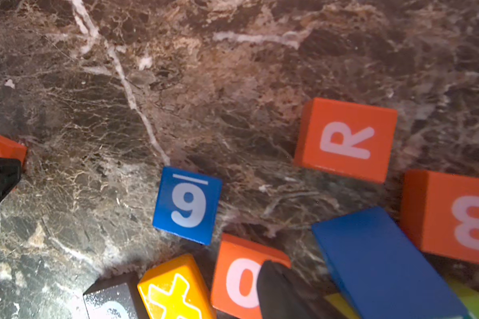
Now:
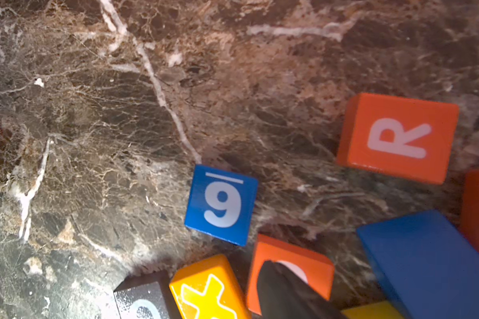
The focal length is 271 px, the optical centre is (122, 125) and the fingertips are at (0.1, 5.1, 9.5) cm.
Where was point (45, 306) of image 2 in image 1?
[14, 312]
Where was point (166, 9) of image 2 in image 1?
[137, 14]
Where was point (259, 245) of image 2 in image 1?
[223, 244]
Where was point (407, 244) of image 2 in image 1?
[354, 239]
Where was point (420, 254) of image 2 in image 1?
[366, 248]
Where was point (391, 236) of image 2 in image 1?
[342, 232]
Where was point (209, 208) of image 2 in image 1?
[176, 209]
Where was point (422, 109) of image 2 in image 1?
[368, 114]
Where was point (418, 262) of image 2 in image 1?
[363, 256]
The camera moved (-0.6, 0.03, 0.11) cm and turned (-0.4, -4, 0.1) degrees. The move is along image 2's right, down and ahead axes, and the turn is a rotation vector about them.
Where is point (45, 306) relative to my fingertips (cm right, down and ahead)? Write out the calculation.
Match in image 1: (14, 312)
Lens distortion: small
Without the rotation = (14, 312) rotated by (0.4, 4, -0.1) degrees = (36, 305)
Shift in x = 36 - 45 = -9 px, too small to triangulate
Depth by eye ~ 18.3 cm
Right of the camera ~ -5.2 cm
Down from the camera ~ 11.4 cm
Offset = (right, down, depth) - fingertips = (-5.2, 11.4, 18.3) - (0.1, 5.1, 9.5) = (-5.3, 6.3, 8.8) cm
Is that point where the fingertips would close? no
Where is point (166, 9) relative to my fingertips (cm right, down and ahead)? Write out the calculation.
Match in image 1: (137, 14)
Lens distortion: small
Without the rotation = (137, 14) rotated by (0.4, 4, -0.1) degrees = (156, 11)
Shift in x = 156 - 166 = -10 px
Pixels from centre = 156 - 122 = 34 px
Depth = (focal length * move right - pixels from centre * move ahead) / shift = (271 * (-0.6) - 34 * 0.11) / (-10) = (-162.6 - 3.74) / (-10) = -166.34 / (-10) = 16.6 cm
Right of the camera ~ 2.8 cm
Down from the camera ~ -6.7 cm
Offset = (right, down, depth) - fingertips = (2.8, -6.7, 16.6) - (0.1, 5.1, 9.5) = (2.7, -11.8, 7.1) cm
Is that point where the fingertips would close? no
